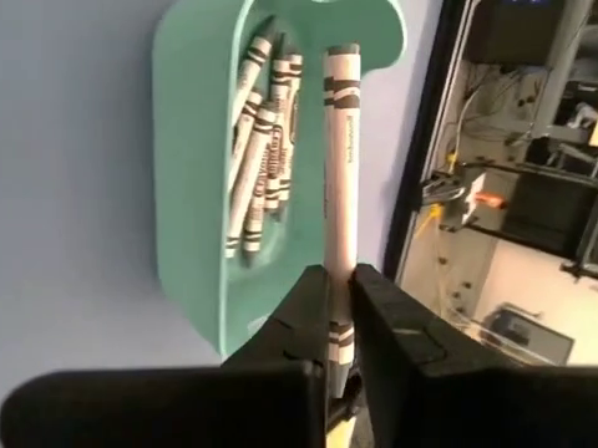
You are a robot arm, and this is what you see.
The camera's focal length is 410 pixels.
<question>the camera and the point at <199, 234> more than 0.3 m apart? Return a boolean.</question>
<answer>False</answer>
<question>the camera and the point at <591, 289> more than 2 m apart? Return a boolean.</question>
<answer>True</answer>
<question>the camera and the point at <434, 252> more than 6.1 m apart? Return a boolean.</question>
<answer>False</answer>
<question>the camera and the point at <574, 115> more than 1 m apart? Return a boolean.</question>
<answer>True</answer>
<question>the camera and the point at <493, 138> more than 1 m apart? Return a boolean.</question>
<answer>True</answer>
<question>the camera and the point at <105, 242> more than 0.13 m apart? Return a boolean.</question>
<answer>True</answer>
